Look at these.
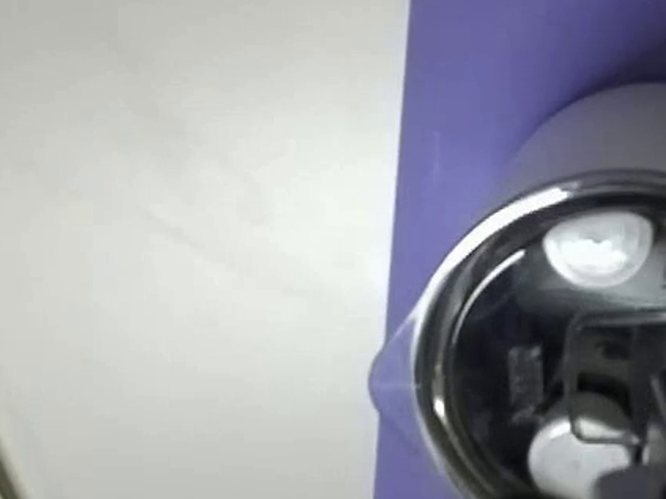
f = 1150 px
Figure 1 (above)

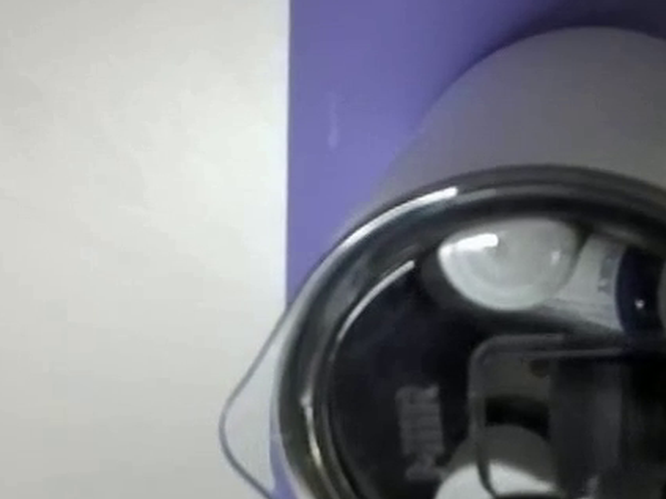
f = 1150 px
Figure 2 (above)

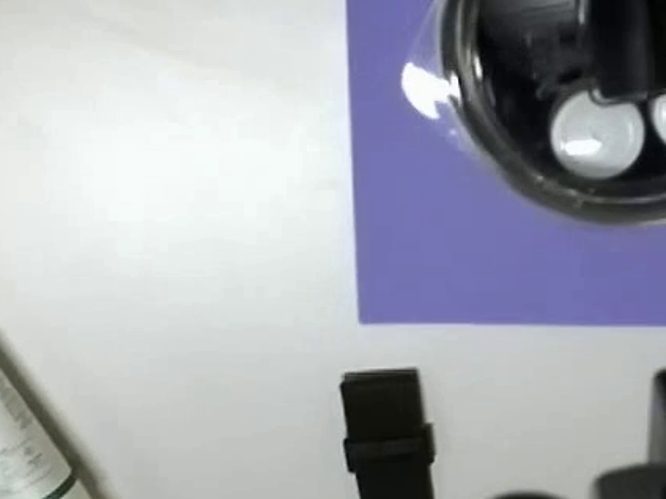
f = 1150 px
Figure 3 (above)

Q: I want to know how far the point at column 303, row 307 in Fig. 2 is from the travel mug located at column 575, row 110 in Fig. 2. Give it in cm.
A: They're about 5.3 cm apart.
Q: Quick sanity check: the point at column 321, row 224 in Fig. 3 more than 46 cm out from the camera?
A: no
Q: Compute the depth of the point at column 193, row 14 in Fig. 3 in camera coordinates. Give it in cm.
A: Roughly 34.9 cm from the viewpoint.
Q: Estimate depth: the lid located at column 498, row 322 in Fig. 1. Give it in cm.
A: Approximately 22.5 cm.
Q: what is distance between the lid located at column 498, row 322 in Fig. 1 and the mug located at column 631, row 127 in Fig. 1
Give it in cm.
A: Looks like 5.3 cm.
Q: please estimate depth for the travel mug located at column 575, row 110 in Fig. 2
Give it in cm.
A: Roughly 18.1 cm.
